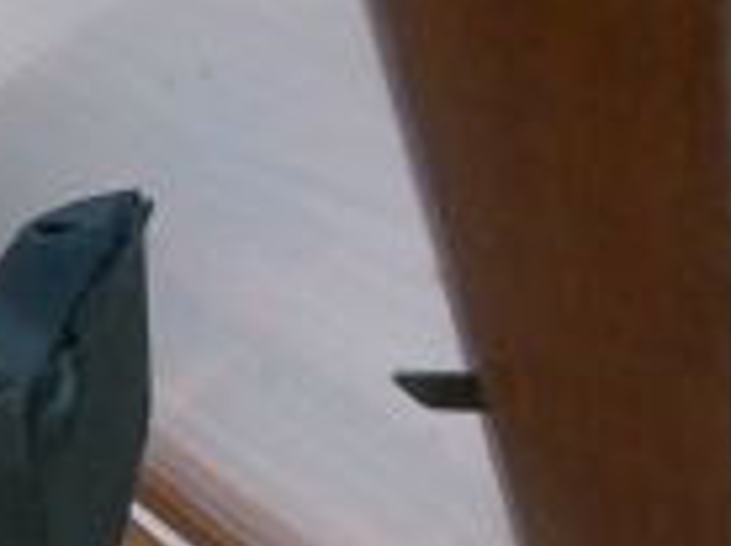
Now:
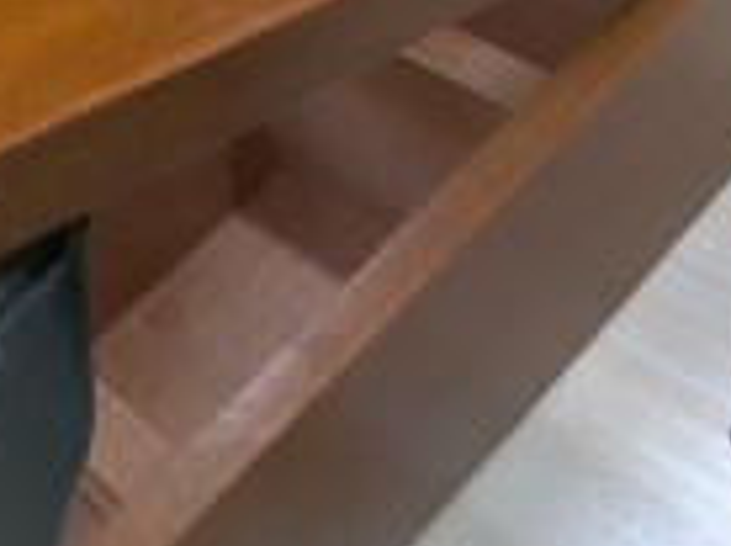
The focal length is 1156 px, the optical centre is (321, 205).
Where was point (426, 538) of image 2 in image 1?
out of view
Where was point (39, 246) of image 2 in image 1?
on the gripper
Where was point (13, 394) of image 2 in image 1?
on the gripper
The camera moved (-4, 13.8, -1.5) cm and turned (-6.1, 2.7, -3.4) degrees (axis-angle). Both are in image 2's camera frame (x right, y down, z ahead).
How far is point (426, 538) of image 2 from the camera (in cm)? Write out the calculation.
In image 1: out of view, so can't triangulate
Estimated depth ≈ 16.3 cm
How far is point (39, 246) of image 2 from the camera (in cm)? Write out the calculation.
In image 1: it moves with the camera, so can't triangulate
Estimated depth ≈ 8.4 cm
